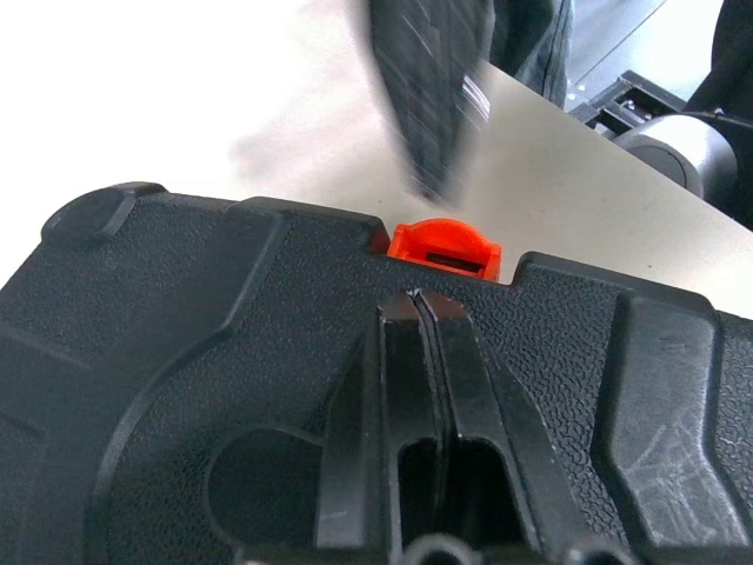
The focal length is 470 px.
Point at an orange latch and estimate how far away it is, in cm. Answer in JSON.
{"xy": [445, 244], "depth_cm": 12.8}
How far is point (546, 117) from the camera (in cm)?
19.3
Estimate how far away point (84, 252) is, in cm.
12.5
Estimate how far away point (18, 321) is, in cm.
11.8
